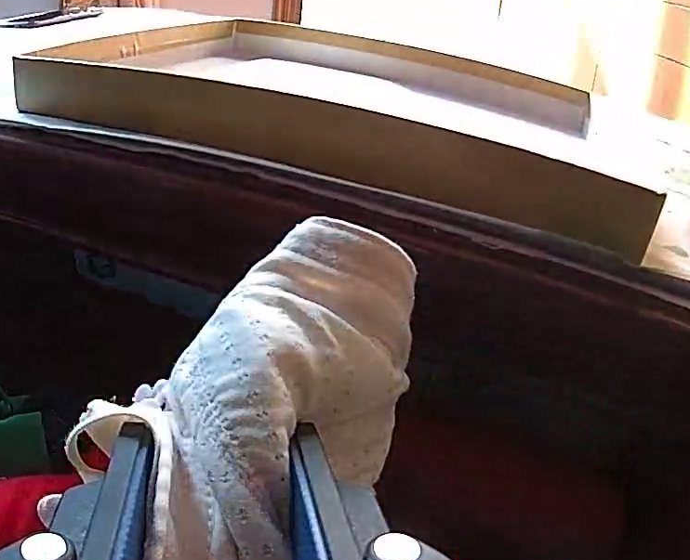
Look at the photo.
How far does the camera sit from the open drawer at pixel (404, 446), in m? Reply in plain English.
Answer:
The camera's distance to the open drawer at pixel (404, 446) comes out to 0.237 m.
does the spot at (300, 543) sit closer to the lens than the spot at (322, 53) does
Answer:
Yes.
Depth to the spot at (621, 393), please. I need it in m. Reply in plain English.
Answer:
From the lens, the spot at (621, 393) is about 0.185 m away.
